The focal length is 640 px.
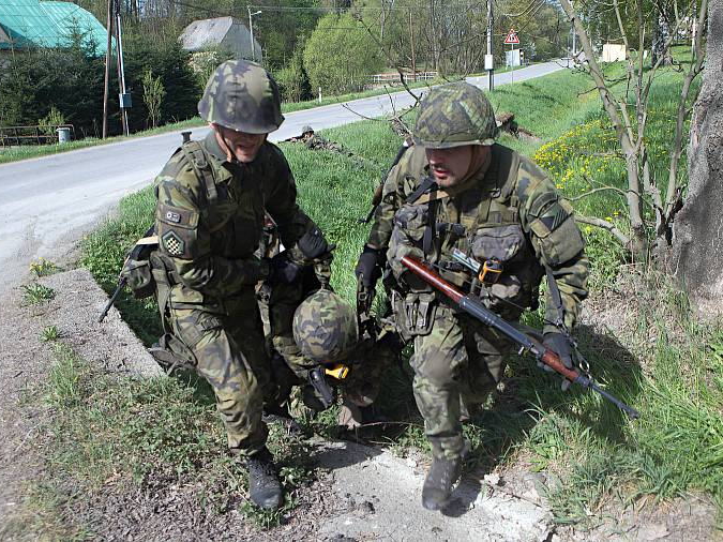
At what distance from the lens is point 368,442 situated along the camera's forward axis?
12.1 ft

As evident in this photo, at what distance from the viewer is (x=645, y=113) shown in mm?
4152

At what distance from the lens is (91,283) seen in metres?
5.23

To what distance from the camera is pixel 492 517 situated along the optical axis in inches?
118

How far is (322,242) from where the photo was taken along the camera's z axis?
12.0ft

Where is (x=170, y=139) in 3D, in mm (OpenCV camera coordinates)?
(-5362, -3696, 18315)

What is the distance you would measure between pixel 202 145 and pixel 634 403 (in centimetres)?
259

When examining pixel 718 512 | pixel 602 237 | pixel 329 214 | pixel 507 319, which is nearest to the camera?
pixel 718 512

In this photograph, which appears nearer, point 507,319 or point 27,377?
point 507,319

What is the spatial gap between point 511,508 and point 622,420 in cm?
77

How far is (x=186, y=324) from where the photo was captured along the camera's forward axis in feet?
10.3

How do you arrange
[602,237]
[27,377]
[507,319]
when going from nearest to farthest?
[507,319] → [27,377] → [602,237]

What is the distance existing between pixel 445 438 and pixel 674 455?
1.07 meters

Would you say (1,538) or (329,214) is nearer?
(1,538)

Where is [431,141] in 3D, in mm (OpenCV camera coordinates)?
(302, -560, 2787)

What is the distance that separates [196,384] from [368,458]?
1.20 meters

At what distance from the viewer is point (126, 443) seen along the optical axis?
330cm

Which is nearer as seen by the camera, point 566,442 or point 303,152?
point 566,442

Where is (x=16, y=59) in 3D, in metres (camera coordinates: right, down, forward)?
(-13.52, -8.30, 25.71)

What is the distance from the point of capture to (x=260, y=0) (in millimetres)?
62610

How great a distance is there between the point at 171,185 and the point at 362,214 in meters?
4.95

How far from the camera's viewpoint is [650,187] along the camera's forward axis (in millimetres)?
4166

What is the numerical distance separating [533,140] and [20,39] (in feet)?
97.2
